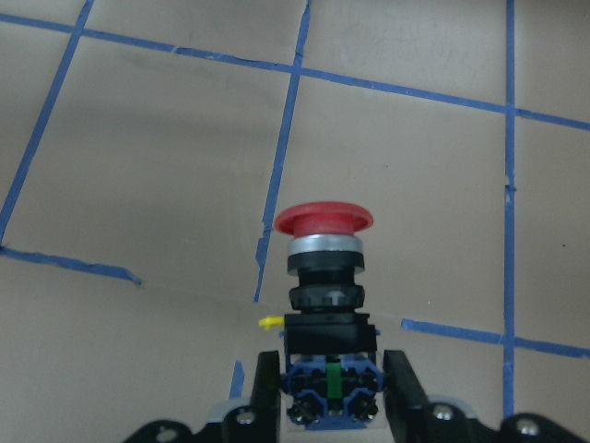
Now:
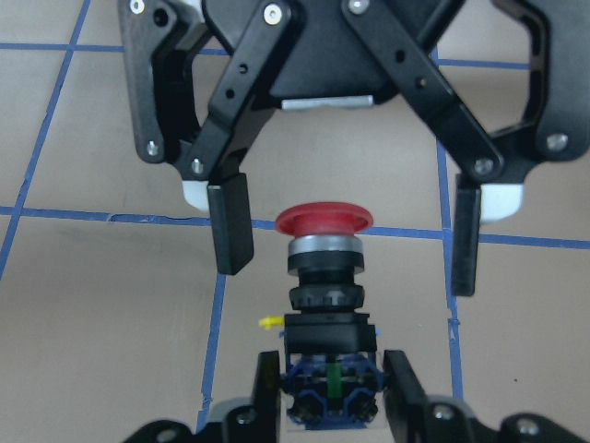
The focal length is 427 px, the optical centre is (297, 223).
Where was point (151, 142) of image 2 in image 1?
moved
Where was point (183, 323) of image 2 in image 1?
[247, 157]
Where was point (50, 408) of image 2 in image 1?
[108, 218]
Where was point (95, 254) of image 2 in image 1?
[158, 82]
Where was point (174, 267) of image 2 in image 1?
[239, 104]
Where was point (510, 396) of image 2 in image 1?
[557, 259]
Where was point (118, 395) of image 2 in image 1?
[178, 214]
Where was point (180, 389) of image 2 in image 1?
[241, 216]
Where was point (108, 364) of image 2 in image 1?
[169, 184]
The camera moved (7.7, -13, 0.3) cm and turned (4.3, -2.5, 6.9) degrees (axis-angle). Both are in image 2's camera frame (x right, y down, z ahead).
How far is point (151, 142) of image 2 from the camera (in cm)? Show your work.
Match in image 1: it moved, so can't triangulate
Estimated depth ~ 15.6 cm
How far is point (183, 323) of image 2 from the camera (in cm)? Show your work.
Match in image 1: (247, 157)
Lens distortion: small
Without the rotation = (247, 157) rotated by (-4.3, 2.5, -6.9) degrees = (261, 195)
Disparity in y = 195 - 323 = -128 px
Pixels from centre = 195 - 223 = -28 px
Depth = (focal length * move down - pixels from centre * move ahead) / disparity = (427 * (-13) - (-28) * 0.3) / (-128) = (-5551 - (-8.4)) / (-128) = -5542.6 / (-128) = 43.3 cm
